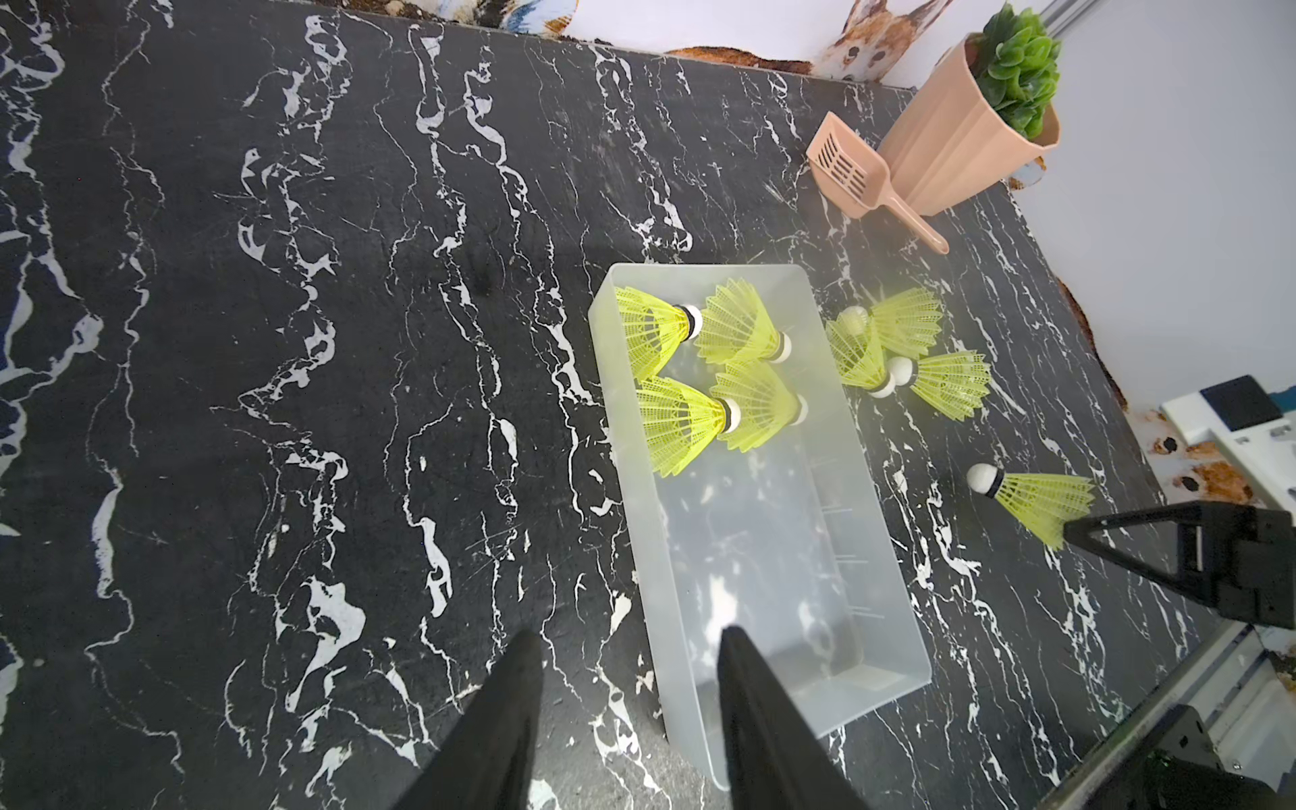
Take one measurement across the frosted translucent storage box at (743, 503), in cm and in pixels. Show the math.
Actual size: about 18.1 cm
Edge pixels: (631, 539), (866, 464)
Size in pixels = sqrt((866 - 631)^2 + (539 - 464)^2) = 247 px
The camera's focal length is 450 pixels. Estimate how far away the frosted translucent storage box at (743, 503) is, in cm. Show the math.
Distance = focal length * actual size / size in pixels = 450 * 18.1 / 247 = 33.0 cm
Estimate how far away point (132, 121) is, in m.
0.276
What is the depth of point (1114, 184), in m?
0.590
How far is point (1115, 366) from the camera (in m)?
0.611
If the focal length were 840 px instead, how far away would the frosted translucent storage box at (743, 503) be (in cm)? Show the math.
Distance = focal length * actual size / size in pixels = 840 * 18.1 / 247 = 61.6 cm
